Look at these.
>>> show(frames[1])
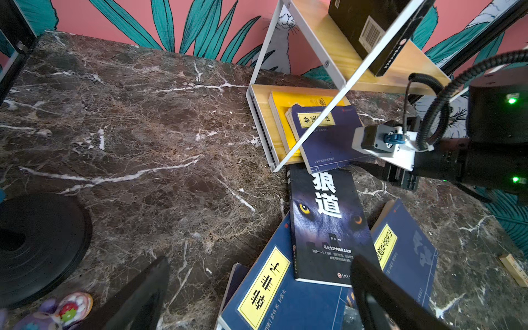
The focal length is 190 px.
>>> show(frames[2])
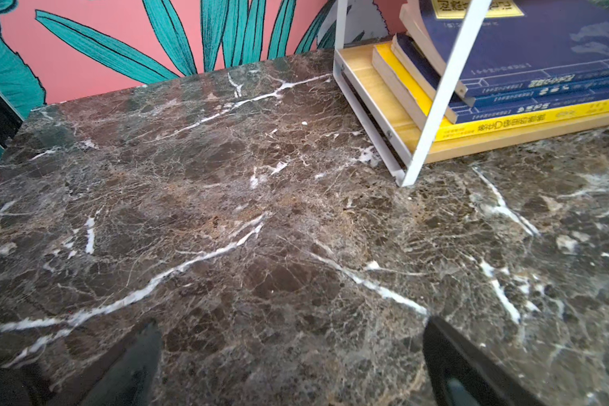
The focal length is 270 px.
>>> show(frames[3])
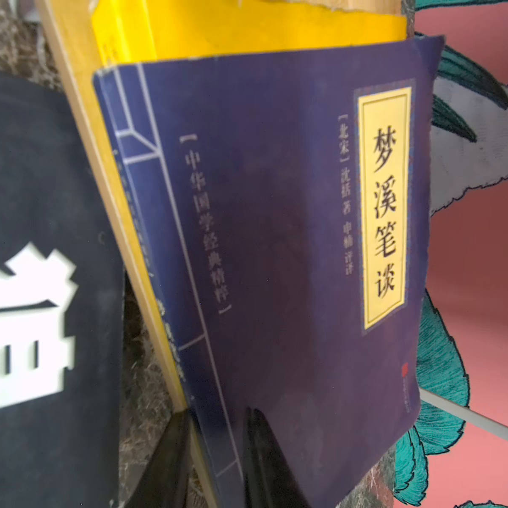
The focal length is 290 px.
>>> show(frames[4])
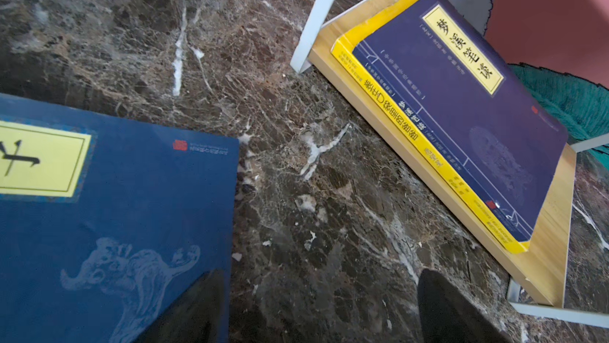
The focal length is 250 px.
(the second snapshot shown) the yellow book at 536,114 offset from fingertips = 208 millimeters right; 31 millimeters up; 157 millimeters forward.
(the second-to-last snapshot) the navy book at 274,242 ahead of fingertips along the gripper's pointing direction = 27 millimeters.
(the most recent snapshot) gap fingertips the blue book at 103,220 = 107 millimeters.
